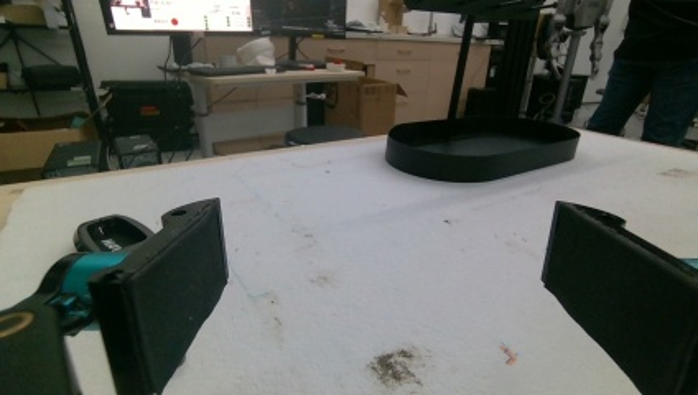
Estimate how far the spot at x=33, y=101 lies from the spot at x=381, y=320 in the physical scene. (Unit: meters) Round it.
3.0 meters
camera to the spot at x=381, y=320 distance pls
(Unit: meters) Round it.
0.2 meters
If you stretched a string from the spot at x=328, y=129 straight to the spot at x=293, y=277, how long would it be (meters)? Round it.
1.2 meters
